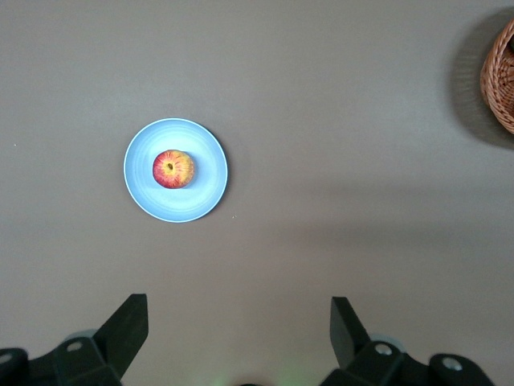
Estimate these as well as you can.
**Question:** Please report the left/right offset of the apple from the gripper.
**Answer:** Left by 0.143 m.

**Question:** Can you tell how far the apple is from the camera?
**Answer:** 0.554 m.

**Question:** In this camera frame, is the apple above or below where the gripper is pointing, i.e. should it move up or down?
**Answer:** Up.

